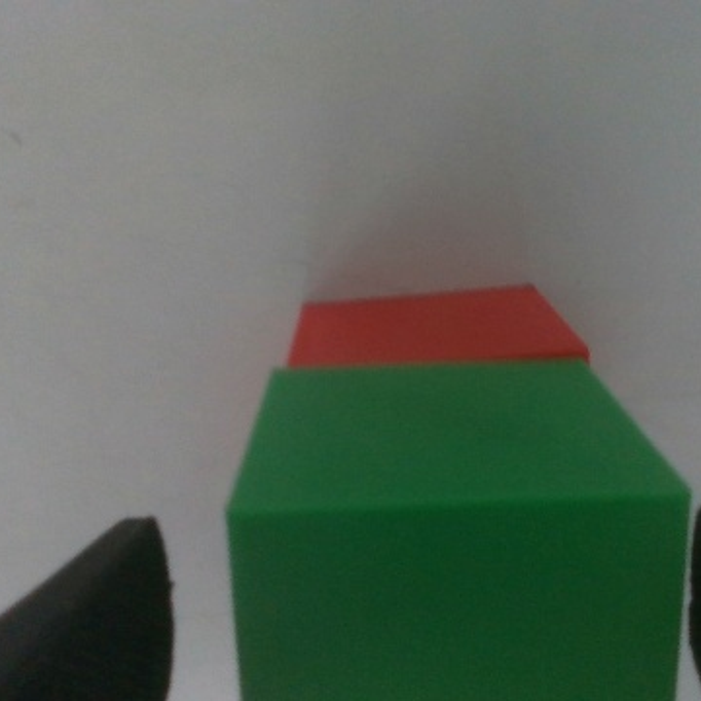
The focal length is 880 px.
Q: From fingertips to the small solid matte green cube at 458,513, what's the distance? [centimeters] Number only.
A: 1.8
